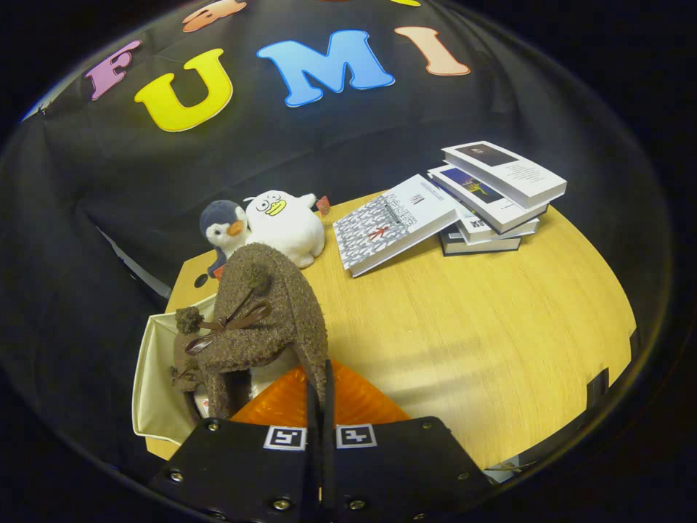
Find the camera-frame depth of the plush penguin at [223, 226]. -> 16.1 in
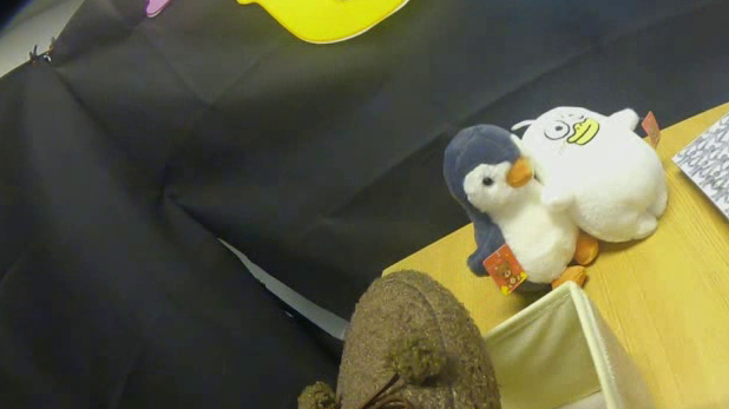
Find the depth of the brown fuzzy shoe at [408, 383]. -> 5.0 in
